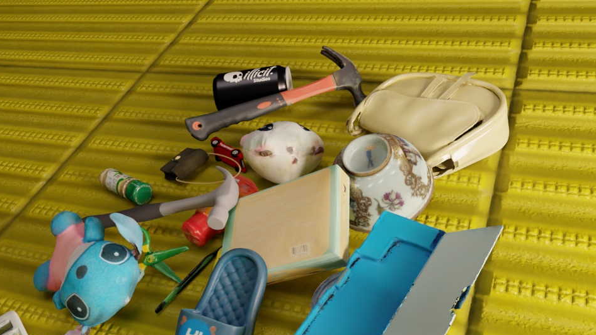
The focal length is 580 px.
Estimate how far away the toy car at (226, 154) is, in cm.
103.0
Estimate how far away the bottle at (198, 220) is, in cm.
92.3
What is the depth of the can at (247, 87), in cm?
112.2
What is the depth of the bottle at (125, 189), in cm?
102.2
